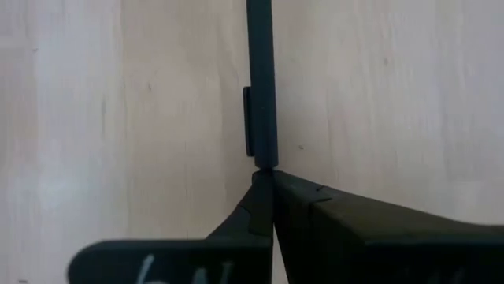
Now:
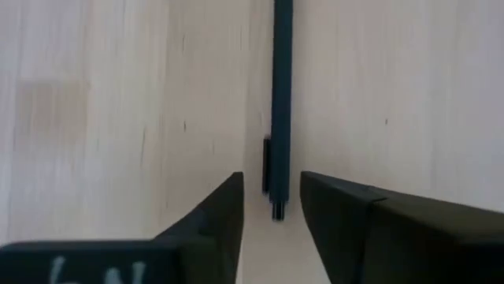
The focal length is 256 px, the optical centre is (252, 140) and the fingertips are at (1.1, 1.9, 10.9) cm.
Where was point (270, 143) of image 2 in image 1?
[250, 93]
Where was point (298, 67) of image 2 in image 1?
out of view
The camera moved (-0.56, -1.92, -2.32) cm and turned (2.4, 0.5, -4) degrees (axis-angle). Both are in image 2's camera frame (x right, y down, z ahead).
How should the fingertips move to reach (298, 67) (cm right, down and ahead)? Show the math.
In image 1: out of view, so can't triangulate
Depth by eye ≈ 13.5 cm
Right of the camera = (x − centre x) × depth / focal length = (298 − 252) × 13.5 / 256 = 2.4 cm
Down from the camera = (y − centre y) × depth / focal length = (67 − 140) × 13.5 / 256 = -3.8 cm
From the fingertips = (right, down, depth) − fingertips = (2.4, -3.8, 13.5) − (1.1, 1.9, 10.9) = (1.3, -5.7, 2.6) cm
Would the fingertips close on that exact spot? no
